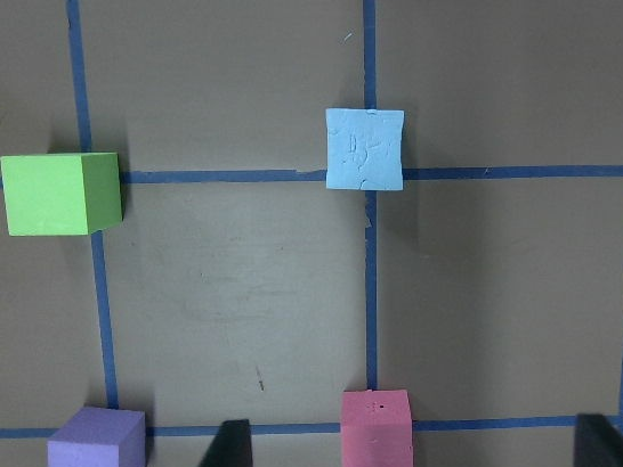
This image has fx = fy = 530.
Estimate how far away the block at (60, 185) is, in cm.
39.3
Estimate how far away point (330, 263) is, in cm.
47.1
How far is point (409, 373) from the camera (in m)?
0.491
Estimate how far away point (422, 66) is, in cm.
44.2
